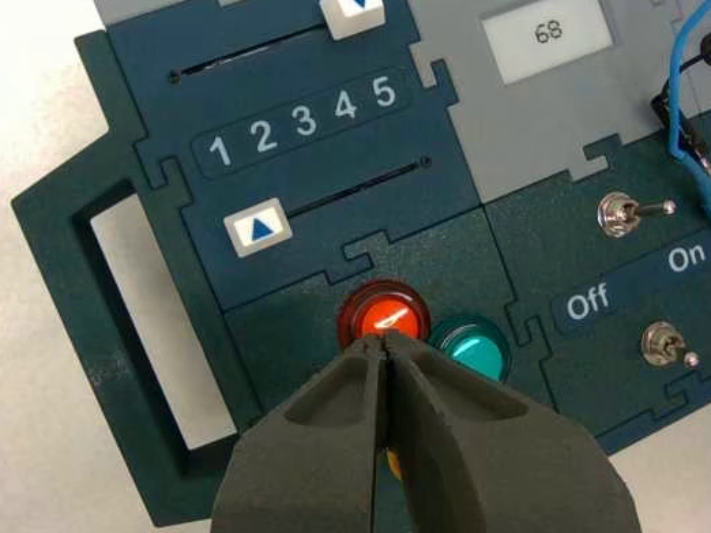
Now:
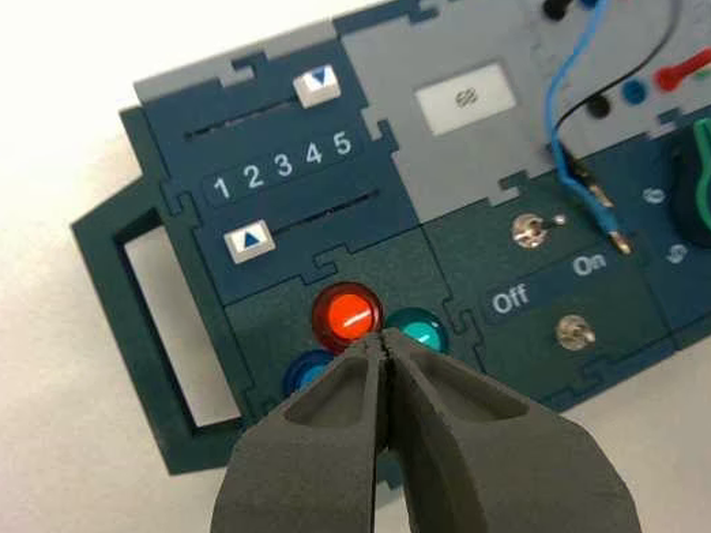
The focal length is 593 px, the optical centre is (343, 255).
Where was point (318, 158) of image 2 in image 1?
[350, 112]
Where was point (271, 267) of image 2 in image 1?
[287, 261]
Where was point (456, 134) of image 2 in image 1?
[533, 82]
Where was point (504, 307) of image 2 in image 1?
[580, 312]
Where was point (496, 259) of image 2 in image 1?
[574, 251]
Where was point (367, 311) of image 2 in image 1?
[408, 317]
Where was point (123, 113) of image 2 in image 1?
[80, 41]
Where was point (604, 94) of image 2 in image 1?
out of view
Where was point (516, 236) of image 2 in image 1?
[603, 222]
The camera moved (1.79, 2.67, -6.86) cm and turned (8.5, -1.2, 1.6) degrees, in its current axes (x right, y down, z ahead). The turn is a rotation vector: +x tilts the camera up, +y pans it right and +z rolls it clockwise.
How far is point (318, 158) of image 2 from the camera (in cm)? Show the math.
Match in image 1: (350, 112)
Lens distortion: small
With the camera's turn undone = (350, 112) rotated by (-8.5, 1.2, -1.6) degrees = (359, 202)
Disparity in y = 202 − 158 = 44 px
Pixels from centre = 202 − 255 = -53 px
Depth = (focal length × move down − pixels from centre × move ahead) ÷ disparity = (593 × 2.67 − (-53) × (-6.86)) ÷ 44 = (1583.31 − 363.58) ÷ 44 = 1219.73 ÷ 44 = 27.7 cm
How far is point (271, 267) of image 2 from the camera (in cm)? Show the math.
Match in image 1: (287, 261)
Lens distortion: small
With the camera's turn undone = (287, 261) rotated by (-8.5, 1.2, -1.6) degrees = (300, 351)
Disparity in y = 351 − 267 = 84 px
Pixels from centre = 351 − 255 = 96 px
Depth = (focal length × move down − pixels from centre × move ahead) ÷ disparity = (593 × 2.67 − 96 × (-6.86)) ÷ 84 = (1583.31 − (-658.56)) ÷ 84 = 2241.87 ÷ 84 = 26.7 cm
